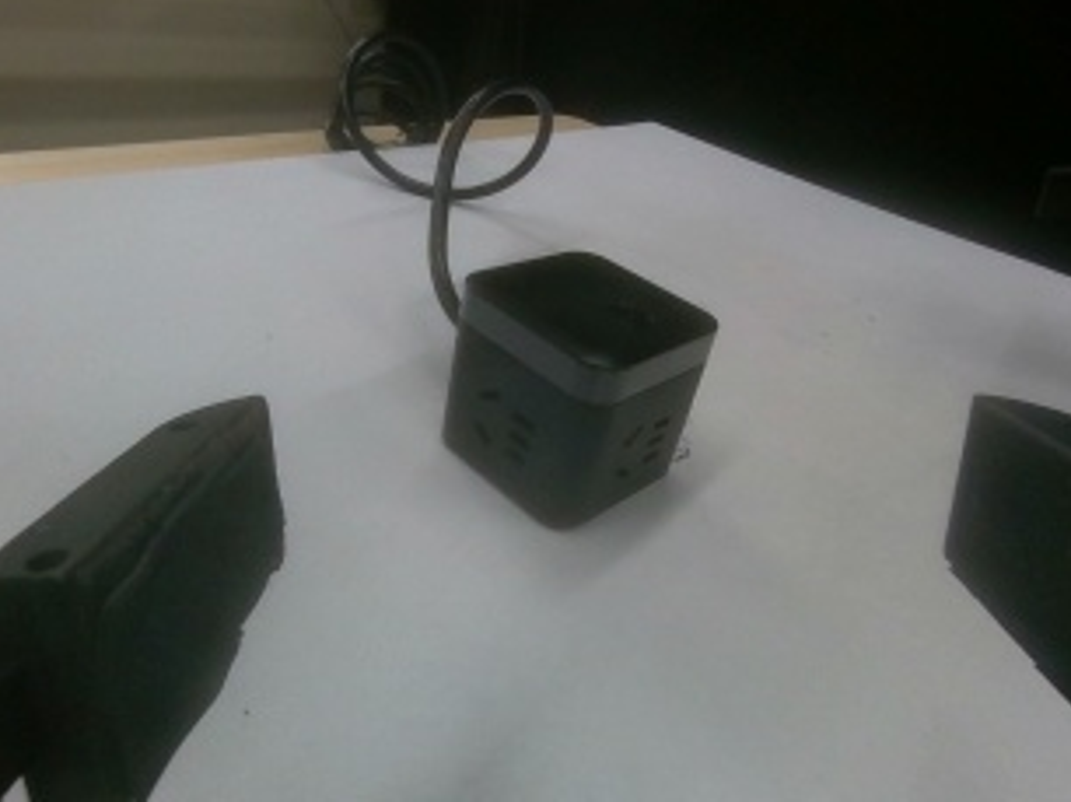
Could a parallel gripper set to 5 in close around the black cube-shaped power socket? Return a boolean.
true

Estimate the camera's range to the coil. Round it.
21 in

